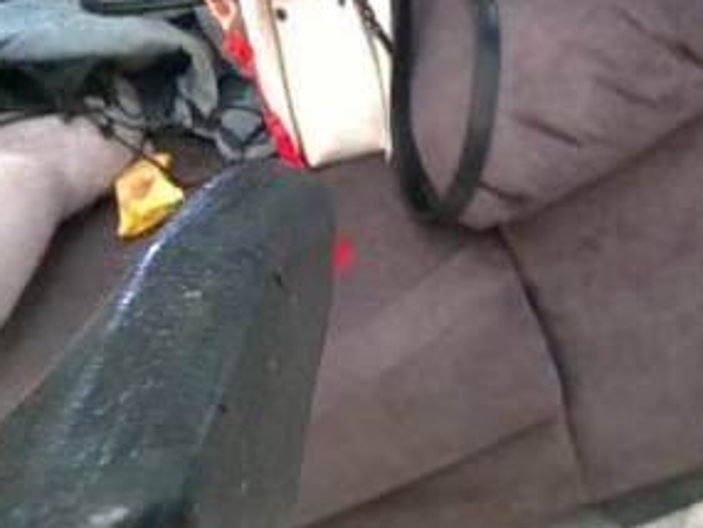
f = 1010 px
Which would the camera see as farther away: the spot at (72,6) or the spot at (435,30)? the spot at (72,6)
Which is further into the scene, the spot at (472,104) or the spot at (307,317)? the spot at (472,104)
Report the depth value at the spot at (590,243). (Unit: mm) roughly 774mm
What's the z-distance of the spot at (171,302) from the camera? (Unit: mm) roughly 73mm
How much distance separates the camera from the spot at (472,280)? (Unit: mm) roughly 777mm
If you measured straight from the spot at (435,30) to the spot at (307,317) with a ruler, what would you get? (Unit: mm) roughly 725mm
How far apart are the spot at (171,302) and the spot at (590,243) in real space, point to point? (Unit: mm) roughly 729mm
